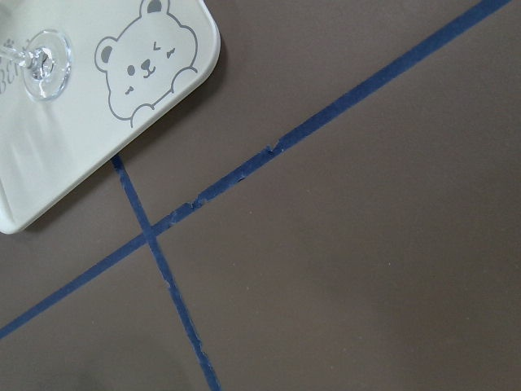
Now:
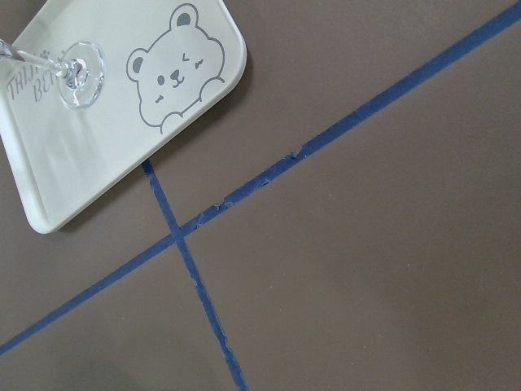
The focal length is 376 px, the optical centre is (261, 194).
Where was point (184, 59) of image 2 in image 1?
[155, 47]
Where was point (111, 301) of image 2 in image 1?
[81, 305]
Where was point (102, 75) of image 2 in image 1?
[69, 65]
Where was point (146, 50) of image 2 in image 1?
[116, 38]
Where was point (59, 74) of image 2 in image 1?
[22, 64]
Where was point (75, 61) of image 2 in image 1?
[40, 50]
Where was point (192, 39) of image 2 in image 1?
[163, 27]
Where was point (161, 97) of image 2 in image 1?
[131, 88]
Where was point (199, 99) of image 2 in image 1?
[171, 90]
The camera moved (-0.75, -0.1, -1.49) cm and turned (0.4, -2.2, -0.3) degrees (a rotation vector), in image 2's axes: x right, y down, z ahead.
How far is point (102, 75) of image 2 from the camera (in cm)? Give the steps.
Match in image 1: (69, 65)
Lens distortion: small
Corrected for the turn = (69, 65) rotated by (-0.4, 2.2, 0.3) degrees = (88, 69)
Shift in x = 88 - 102 = -14 px
Pixels from centre = 88 - 261 = -173 px
Depth = (focal length * move right - pixels from centre * move ahead) / shift = (376 * (-0.75) - (-173) * (-1.49)) / (-14) = (-282 - 257.77) / (-14) = -539.77 / (-14) = 38.6 cm
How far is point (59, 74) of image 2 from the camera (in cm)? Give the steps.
Match in image 1: (22, 64)
Lens distortion: small
Corrected for the turn = (22, 64) rotated by (-0.4, 2.2, 0.3) degrees = (43, 69)
Shift in x = 43 - 59 = -16 px
Pixels from centre = 43 - 261 = -218 px
Depth = (focal length * move right - pixels from centre * move ahead) / shift = (376 * (-0.75) - (-218) * (-1.49)) / (-16) = (-282 - 324.82) / (-16) = -606.82 / (-16) = 37.9 cm
